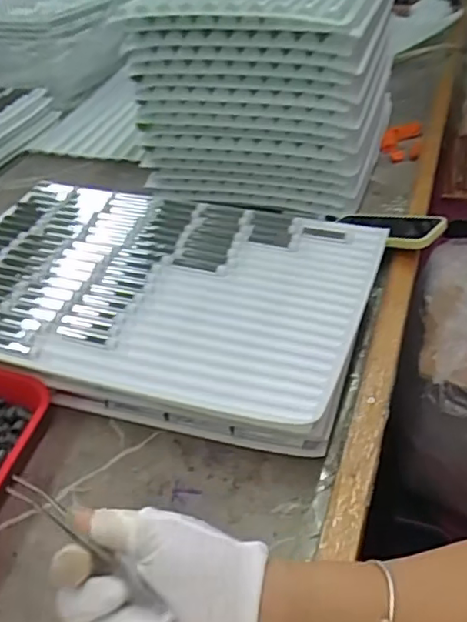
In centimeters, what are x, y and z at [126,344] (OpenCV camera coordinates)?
(-10.3, 3.2, 57.4)

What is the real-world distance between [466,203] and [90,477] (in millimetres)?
1057

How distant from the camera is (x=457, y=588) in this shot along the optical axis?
0.338 metres

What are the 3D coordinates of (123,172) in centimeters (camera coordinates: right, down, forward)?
(-19.4, -24.5, 103.2)

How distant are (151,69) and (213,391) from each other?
47.3 centimetres

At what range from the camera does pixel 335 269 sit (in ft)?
2.134

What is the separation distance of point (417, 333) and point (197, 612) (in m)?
0.739

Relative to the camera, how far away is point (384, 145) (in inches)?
39.28

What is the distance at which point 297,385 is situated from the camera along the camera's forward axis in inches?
20.23

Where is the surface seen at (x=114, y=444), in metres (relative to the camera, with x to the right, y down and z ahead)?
(-0.112, 0.126, 0.563)

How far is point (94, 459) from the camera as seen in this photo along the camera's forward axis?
1.802 ft

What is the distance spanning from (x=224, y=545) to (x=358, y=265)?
415 millimetres

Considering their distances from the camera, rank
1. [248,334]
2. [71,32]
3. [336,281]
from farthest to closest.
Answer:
[71,32] > [336,281] > [248,334]

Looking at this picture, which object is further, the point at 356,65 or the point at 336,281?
the point at 356,65

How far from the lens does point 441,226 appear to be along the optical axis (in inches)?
28.46

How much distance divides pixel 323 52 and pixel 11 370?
0.508 metres

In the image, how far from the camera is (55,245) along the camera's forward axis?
70.8 centimetres

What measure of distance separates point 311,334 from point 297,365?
0.157 feet

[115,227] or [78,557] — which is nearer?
[78,557]

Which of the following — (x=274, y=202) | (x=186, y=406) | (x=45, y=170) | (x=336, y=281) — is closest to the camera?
(x=186, y=406)

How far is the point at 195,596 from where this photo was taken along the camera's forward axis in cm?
29.1

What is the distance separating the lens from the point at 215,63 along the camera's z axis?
2.455 ft

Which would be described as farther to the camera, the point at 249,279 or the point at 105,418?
the point at 249,279
